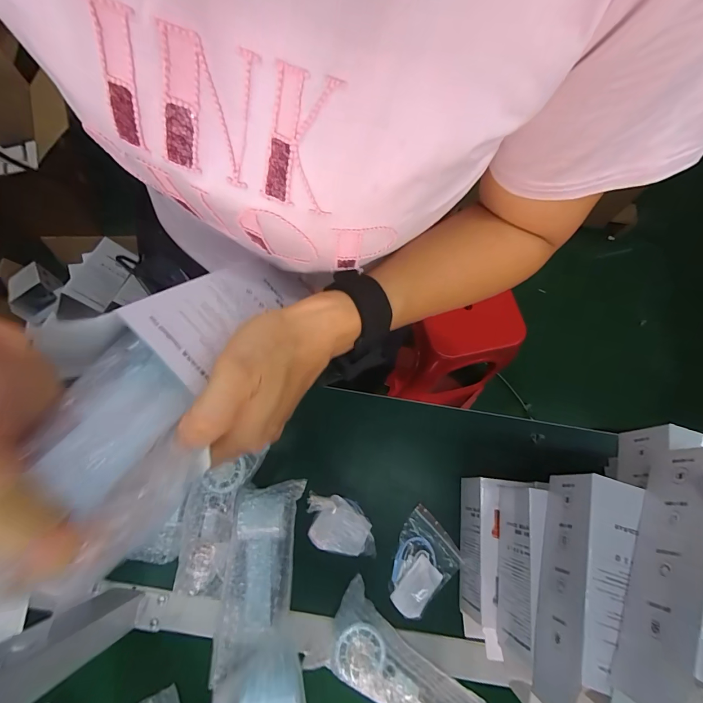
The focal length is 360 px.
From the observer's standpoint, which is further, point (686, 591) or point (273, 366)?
point (686, 591)

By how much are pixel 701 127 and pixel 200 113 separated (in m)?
0.27

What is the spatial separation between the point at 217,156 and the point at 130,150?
0.156ft

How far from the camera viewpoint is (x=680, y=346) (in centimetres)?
178.5

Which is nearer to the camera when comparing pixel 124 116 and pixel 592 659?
pixel 124 116

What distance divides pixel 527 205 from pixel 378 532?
0.43 meters

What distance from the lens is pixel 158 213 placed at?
34.0 cm

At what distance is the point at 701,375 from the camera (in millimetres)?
1651

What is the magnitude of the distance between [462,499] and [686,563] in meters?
0.27

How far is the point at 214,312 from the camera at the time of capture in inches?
9.45

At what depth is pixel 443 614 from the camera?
47.7cm

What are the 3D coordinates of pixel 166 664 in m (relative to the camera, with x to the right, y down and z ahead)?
(-0.224, 0.379, 0.436)

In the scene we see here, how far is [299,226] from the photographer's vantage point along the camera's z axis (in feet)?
0.62

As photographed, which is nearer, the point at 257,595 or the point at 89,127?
the point at 89,127

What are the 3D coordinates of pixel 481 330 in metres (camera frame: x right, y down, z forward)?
(0.338, -0.053, 0.933)

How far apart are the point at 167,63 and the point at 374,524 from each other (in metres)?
0.51

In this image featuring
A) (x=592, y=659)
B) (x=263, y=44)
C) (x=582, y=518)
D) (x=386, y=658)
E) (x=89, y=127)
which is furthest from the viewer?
(x=386, y=658)

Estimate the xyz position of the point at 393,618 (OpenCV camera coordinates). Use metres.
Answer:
(0.052, 0.331, 0.448)

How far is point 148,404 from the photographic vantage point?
19.7cm

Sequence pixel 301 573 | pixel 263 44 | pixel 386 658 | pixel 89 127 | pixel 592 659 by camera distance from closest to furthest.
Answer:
pixel 263 44 → pixel 89 127 → pixel 592 659 → pixel 386 658 → pixel 301 573

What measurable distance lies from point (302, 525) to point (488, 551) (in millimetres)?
236

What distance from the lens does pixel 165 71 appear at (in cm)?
15.3

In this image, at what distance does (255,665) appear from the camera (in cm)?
35.1
